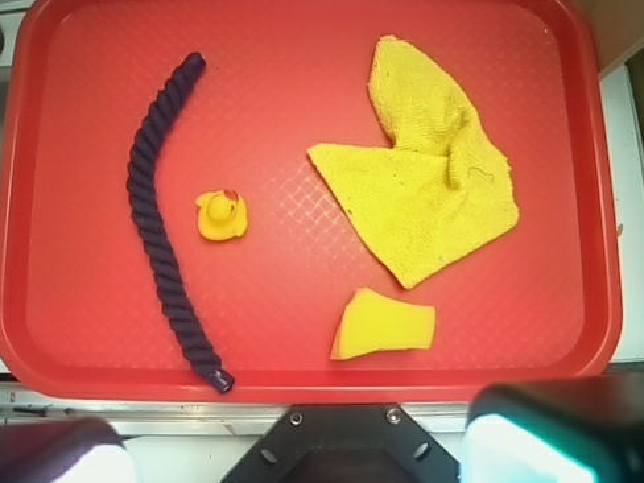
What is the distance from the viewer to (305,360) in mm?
276

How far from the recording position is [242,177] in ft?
0.955

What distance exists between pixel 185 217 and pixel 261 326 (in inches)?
3.45

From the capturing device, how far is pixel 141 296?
0.904ft

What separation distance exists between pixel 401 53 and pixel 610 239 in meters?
0.190

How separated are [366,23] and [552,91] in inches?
5.61

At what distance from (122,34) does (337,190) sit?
0.188m

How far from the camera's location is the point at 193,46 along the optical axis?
11.93 inches

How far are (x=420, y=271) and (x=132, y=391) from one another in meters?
0.196

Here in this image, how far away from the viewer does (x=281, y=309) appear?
0.918 ft

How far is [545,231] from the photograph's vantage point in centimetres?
30.1

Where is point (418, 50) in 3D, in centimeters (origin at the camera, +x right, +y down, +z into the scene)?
(6.7, -13.2, 30.7)

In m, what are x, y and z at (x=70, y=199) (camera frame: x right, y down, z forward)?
(-0.167, -0.028, 0.282)

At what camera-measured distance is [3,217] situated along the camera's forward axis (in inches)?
10.44

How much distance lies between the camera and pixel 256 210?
0.288 meters

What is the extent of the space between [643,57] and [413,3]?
17.6 cm

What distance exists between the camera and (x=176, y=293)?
10.65 inches

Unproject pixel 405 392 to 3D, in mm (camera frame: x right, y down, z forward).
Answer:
(52, 93, 264)
